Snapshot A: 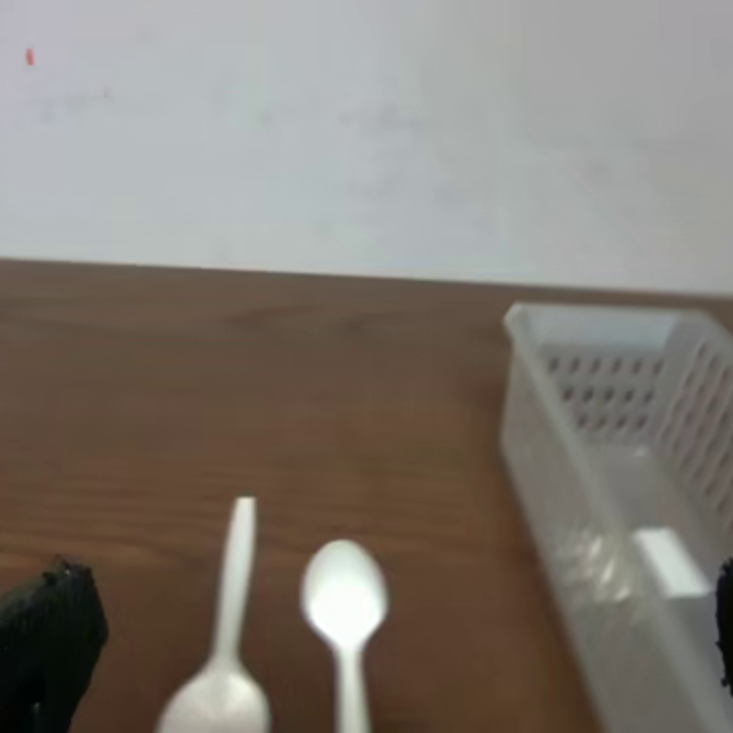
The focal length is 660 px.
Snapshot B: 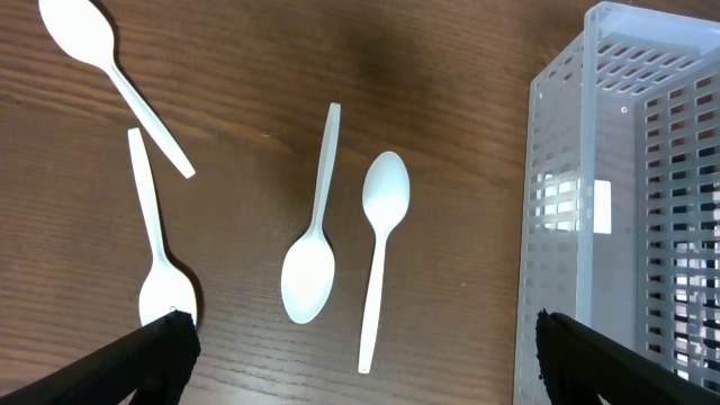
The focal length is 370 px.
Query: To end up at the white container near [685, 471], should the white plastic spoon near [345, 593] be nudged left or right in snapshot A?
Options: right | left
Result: right
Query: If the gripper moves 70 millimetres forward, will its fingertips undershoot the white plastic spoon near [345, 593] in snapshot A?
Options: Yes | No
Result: Yes
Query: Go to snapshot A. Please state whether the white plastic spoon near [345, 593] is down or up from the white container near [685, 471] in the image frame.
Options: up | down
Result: down
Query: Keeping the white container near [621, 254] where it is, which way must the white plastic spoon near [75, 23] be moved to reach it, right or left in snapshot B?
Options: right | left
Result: right
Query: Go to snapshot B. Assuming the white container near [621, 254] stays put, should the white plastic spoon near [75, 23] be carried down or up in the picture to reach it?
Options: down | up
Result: down
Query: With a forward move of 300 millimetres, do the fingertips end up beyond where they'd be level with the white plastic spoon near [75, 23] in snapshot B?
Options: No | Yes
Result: Yes
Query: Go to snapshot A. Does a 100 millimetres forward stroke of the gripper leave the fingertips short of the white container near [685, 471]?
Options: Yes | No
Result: Yes
